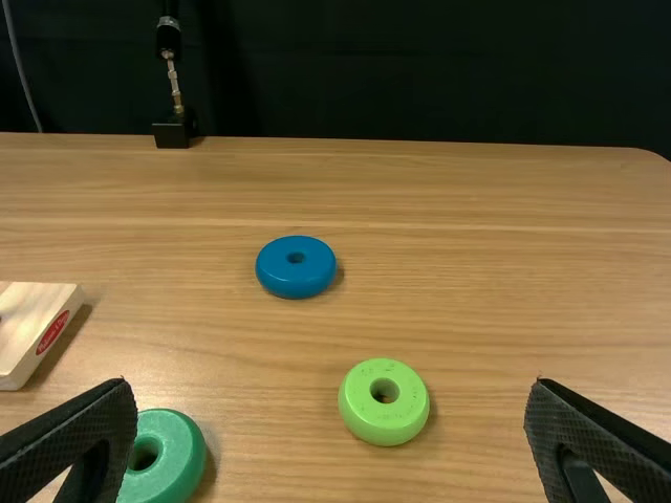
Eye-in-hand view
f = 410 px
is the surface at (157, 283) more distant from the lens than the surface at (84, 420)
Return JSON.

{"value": true}

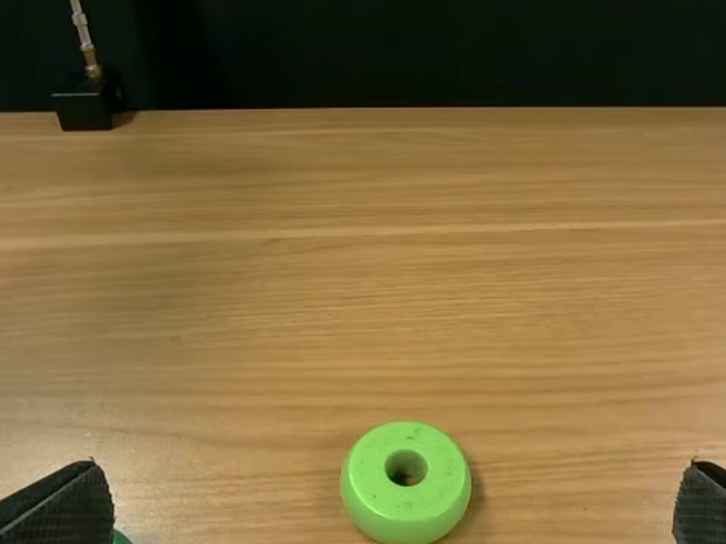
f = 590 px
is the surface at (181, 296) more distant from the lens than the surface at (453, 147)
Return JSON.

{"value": false}

